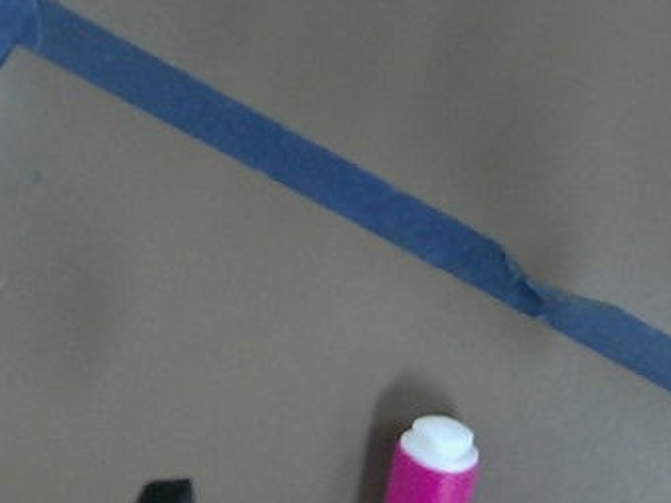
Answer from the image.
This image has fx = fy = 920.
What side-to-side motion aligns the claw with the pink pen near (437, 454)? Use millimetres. left: 4 mm
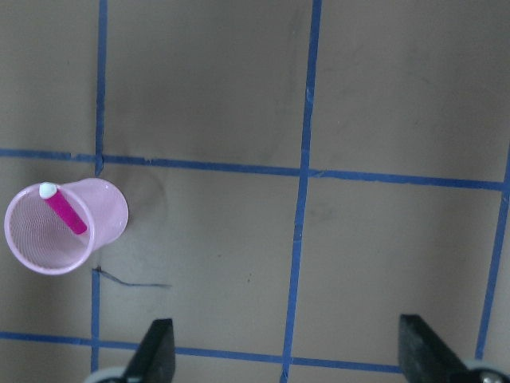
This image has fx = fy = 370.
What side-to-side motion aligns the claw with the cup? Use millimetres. left: 242 mm
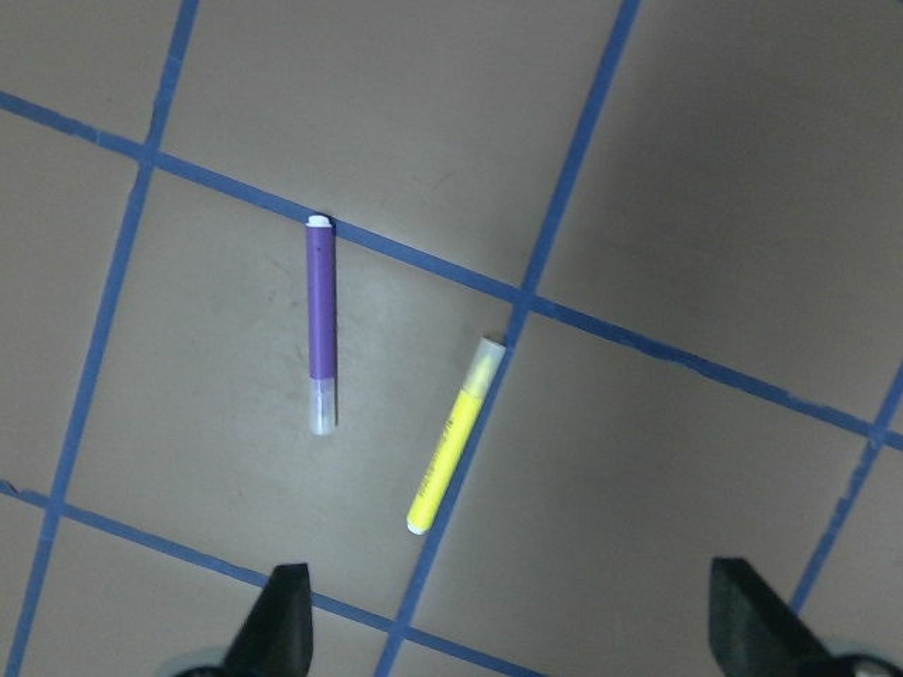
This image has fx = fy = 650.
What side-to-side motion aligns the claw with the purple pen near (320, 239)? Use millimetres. left: 94 mm
